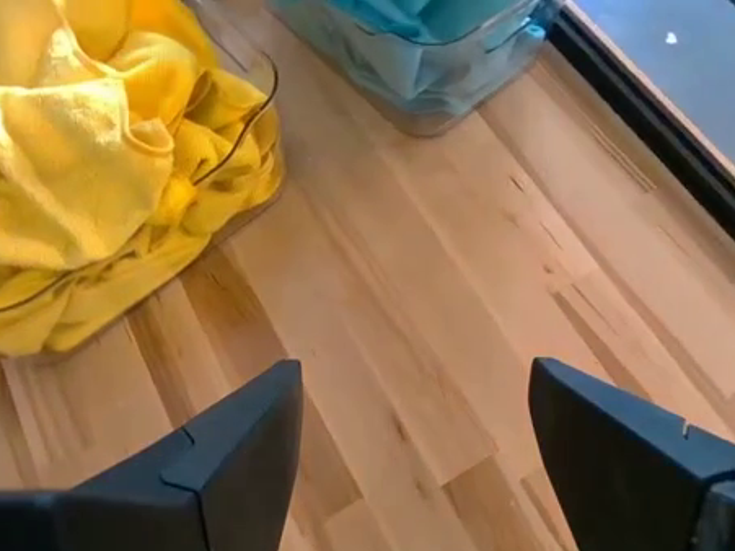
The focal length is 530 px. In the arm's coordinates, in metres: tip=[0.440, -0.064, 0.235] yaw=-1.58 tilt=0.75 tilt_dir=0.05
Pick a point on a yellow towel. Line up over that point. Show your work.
Yellow towel: at (64, 111)
Going straight down, the gripper lands at: (410, 466)
Offset right in the picture: about -0.176 m
Offset up in the picture: about 0.162 m
Picture right, in the arm's axes = (cos(yaw), sin(yaw)) = (cos(-1.58), sin(-1.58)) = (-0.009, -1.000)
Picture up, in the arm's axes = (-sin(yaw), cos(yaw)) = (1.000, -0.009)
Move = offset right * picture right + offset up * picture up = -0.176 * (-0.009, -1.000) + 0.162 * (1.000, -0.009) = (0.164, 0.175) m
Target = tip + move = (0.440, -0.064) + (0.164, 0.175) = (0.604, 0.111) m
Distance to move = sqrt(0.164^2 + 0.175^2) = 0.240 m
Already lined up (within 0.02 m)? 0.240 >= 0.02, so no
